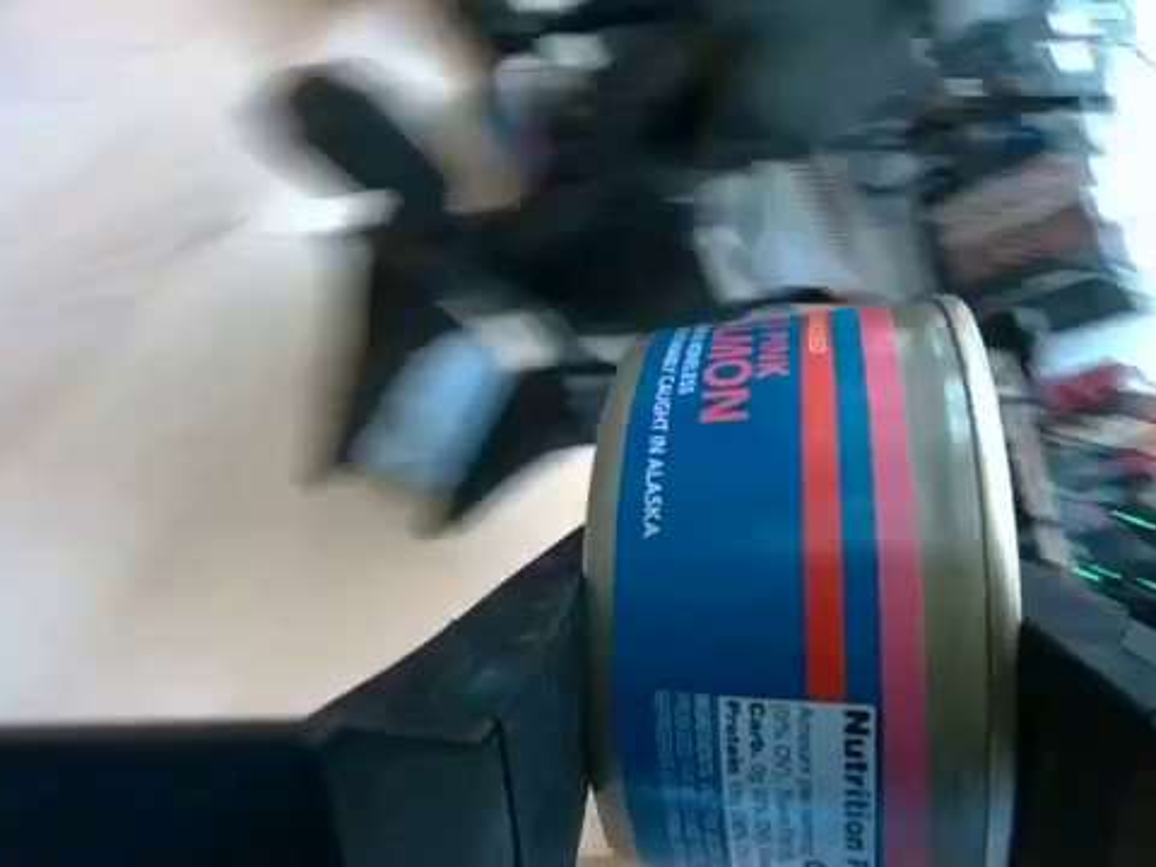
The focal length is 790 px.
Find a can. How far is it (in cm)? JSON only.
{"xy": [800, 545], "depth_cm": 8.0}
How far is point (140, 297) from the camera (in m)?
0.280
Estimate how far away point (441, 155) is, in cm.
21.9
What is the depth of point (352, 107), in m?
0.205
